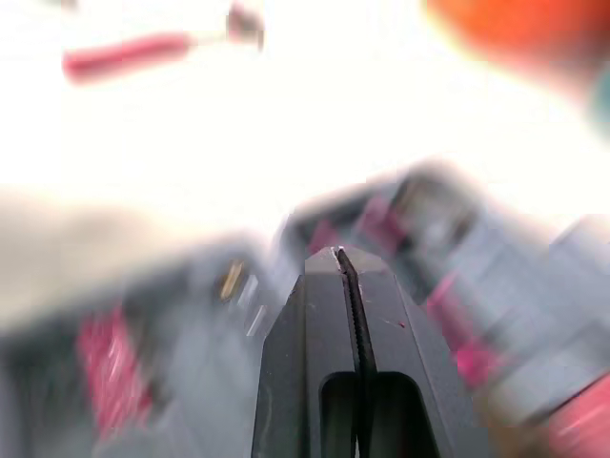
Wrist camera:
- Where along the depth axis is point (52, 338), counting from the camera? [centimetres] Tell me briefly.
- Point (52, 338) lies at roughly 15.0 cm from the camera.
- I want to know how far point (84, 413) is from the camera. [centimetres] Tell me briefly.
- The scene depth at point (84, 413) is 14.1 cm.
- Tell me the distance from the camera to point (155, 402). [centimetres] Tell me briefly.
- Along the camera's viewing axis, point (155, 402) is 13.8 cm out.
- I'd like the distance from the camera to point (562, 387). [centimetres] Use a full sentence.
- In this image, the depth of point (562, 387) is roughly 15.0 cm.
- Of point (429, 188) and point (501, 310), which has the smaller depth? Use a full sentence.
- Of point (429, 188) and point (501, 310), nearest the camera position is point (501, 310).
